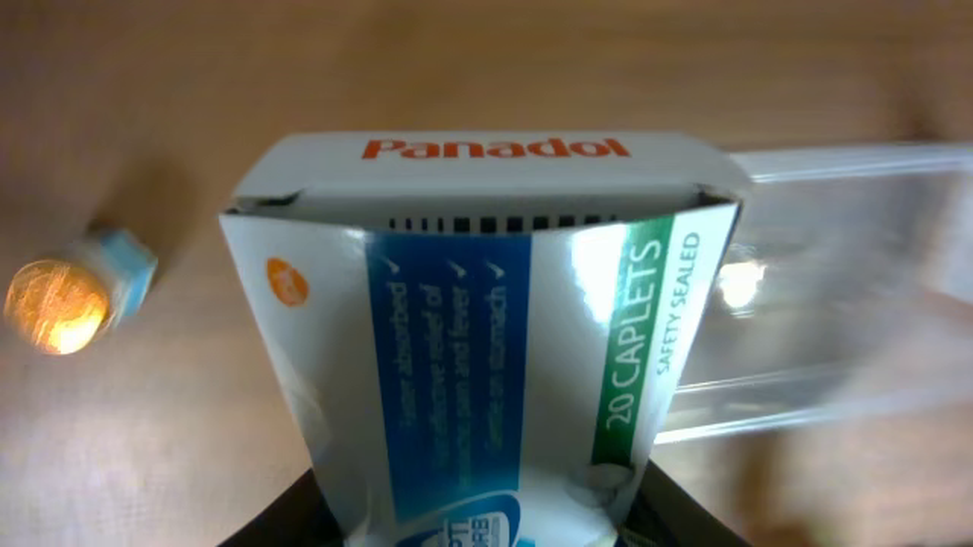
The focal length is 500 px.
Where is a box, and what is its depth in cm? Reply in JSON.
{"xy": [478, 266], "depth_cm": 4.7}
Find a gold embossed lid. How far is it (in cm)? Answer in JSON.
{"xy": [58, 301], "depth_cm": 22.2}
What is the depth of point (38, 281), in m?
0.22
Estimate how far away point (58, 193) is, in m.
0.25
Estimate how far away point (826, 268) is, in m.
0.34
